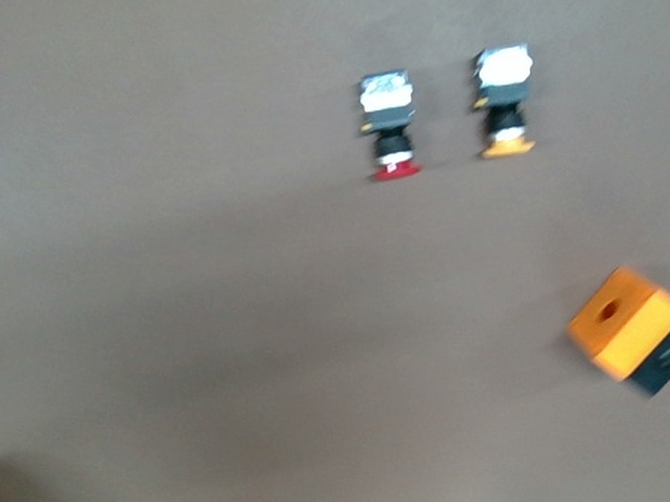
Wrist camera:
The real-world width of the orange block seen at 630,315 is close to 7.6 centimeters.
